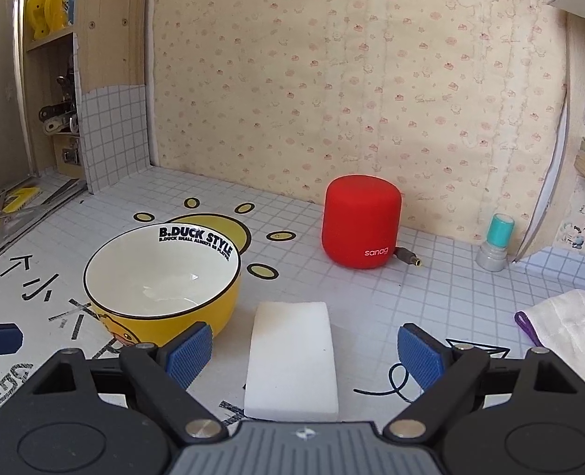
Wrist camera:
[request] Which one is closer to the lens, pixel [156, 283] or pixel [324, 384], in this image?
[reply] pixel [324, 384]
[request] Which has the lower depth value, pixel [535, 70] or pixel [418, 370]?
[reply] pixel [418, 370]
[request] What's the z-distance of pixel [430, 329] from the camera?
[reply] 28.1 centimetres
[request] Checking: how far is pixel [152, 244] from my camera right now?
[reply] 27.8 centimetres
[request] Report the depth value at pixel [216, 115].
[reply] 48.6 centimetres
